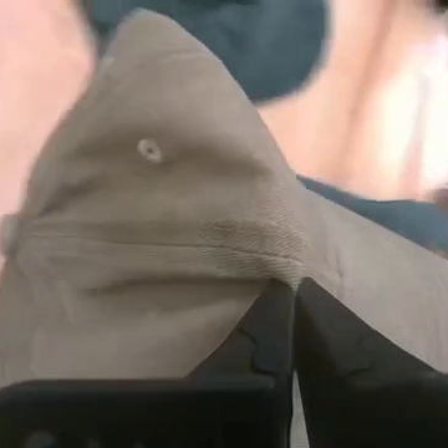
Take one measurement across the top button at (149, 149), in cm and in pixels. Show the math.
Real size ~ 1.1 cm
Opposite edges: (140, 140), (161, 162)
Apparent size = sqrt((161 - 140)**2 + (162 - 140)**2) = 30 px
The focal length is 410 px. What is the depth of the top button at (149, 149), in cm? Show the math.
Depth = focal length * real size / apparent size = 410 * 1.1 / 30 = 15.0 cm
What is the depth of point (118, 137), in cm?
14.3
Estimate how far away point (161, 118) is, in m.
0.14
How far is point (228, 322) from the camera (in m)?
0.12
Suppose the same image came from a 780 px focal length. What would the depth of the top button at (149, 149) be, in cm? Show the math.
Depth = focal length * real size / apparent size = 780 * 1.1 / 30 = 28.6 cm
